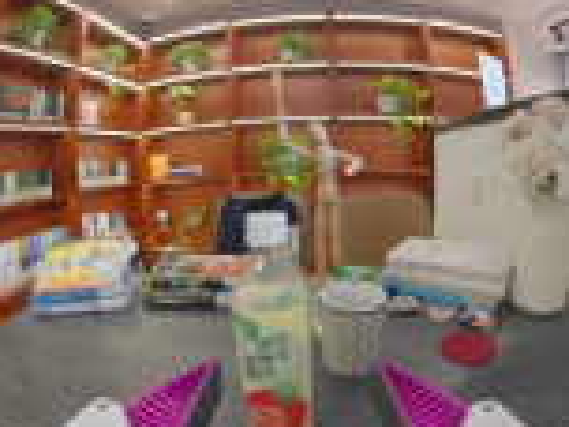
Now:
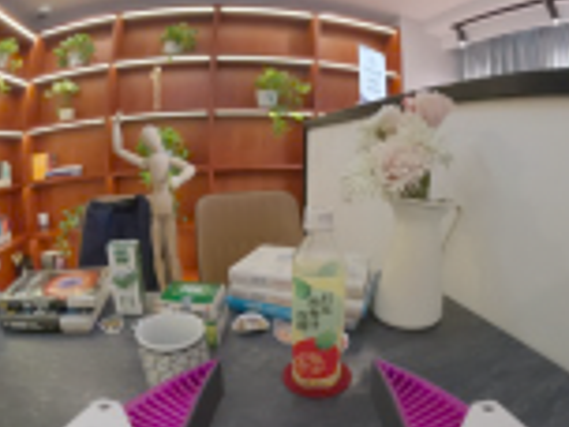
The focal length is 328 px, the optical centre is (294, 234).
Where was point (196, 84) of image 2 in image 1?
[317, 89]
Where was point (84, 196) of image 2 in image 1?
[207, 195]
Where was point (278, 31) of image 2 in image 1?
[391, 38]
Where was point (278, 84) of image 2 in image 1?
[398, 90]
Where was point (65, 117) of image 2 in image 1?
[184, 121]
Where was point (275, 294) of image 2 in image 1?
[428, 278]
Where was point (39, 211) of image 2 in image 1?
[158, 208]
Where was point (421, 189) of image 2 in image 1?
[550, 185]
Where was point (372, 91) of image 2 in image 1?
[495, 96]
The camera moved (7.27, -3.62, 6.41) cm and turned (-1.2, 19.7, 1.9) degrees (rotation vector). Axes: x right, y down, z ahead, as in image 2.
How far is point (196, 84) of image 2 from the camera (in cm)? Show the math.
In image 1: (317, 89)
Lens distortion: too large to triangulate
Depth ≈ 229.2 cm
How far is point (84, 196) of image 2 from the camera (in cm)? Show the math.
In image 1: (207, 195)
Lens distortion: too large to triangulate
Depth ≈ 234.1 cm
